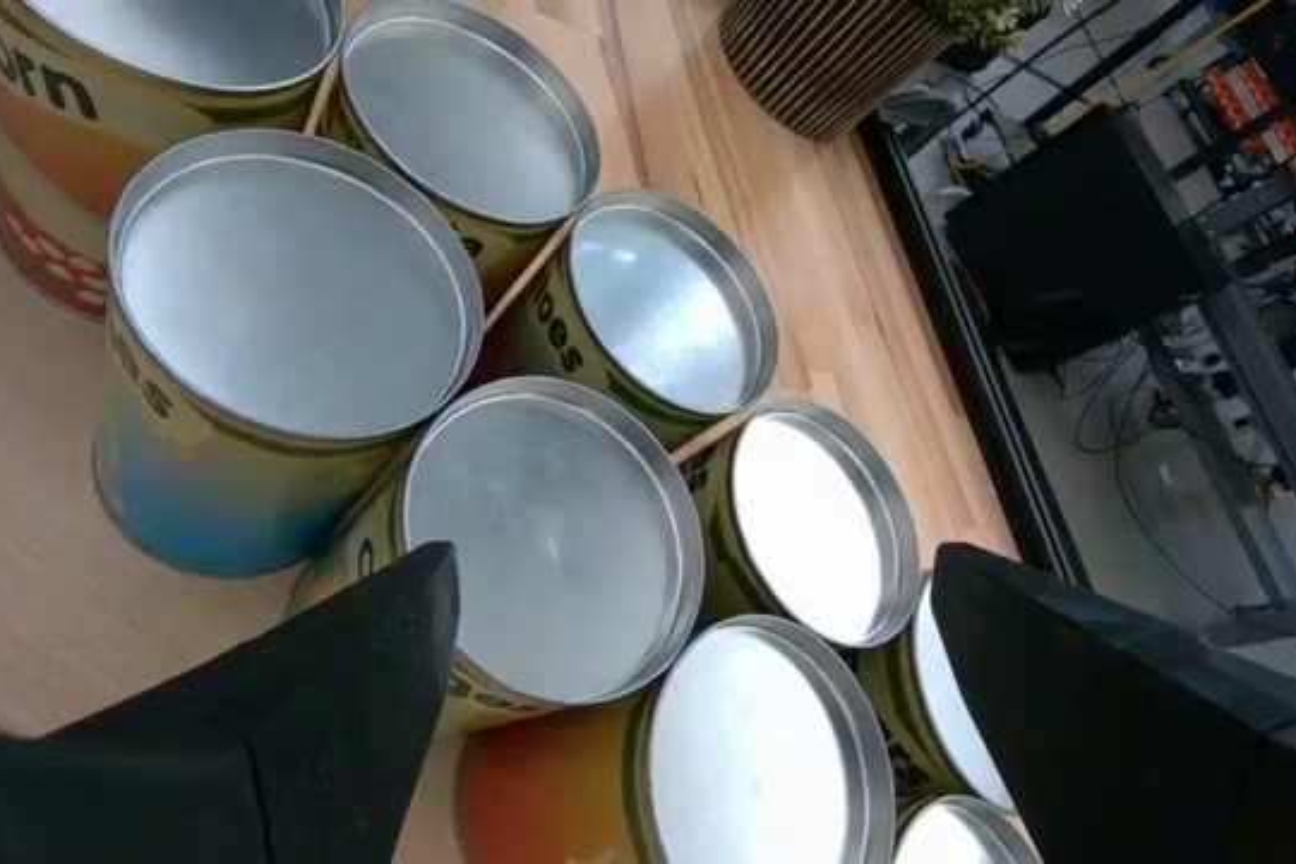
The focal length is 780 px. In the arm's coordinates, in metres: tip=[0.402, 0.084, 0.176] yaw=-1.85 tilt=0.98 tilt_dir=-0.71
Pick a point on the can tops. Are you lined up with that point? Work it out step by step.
Can tops: pixel (546, 529)
Spot straight below the gripper: (548, 643)
Offset right in the image ≈ -0.002 m
Offset up in the image ≈ 0.023 m
Image right, in the arm's axes = (cos(yaw), sin(yaw)) = (cos(-1.85), sin(-1.85)) = (-0.276, -0.961)
Image up, in the arm's axes = (-sin(yaw), cos(yaw)) = (0.961, -0.276)
Move = offset right · image right + offset up · image up = -0.002 · (-0.276, -0.961) + 0.023 · (0.961, -0.276) = (0.023, -0.004) m
New position = tip + move = (0.402, 0.084) + (0.023, -0.004) = (0.425, 0.080) m
Distance to move = √(0.023² + (-0.004)²) = 0.023 m
Lined up (within 0.02 m)? 0.023 ≥ 0.02, so no
